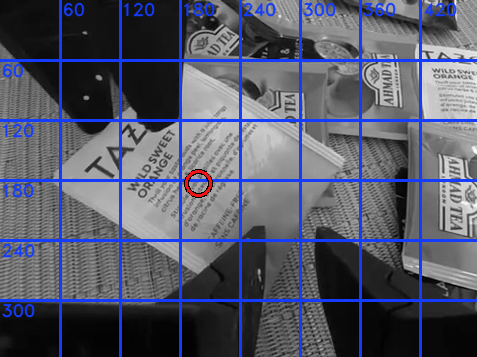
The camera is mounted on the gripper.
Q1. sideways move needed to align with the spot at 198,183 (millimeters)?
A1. left: 29 mm

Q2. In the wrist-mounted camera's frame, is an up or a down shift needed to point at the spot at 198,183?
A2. up

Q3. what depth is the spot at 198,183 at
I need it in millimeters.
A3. approx. 108 mm

